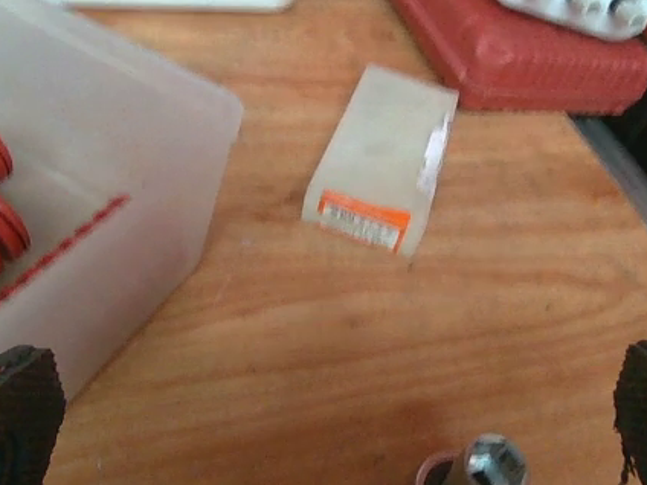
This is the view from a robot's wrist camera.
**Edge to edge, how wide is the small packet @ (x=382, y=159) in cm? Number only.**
5

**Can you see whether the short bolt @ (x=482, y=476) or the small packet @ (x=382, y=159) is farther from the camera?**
small packet

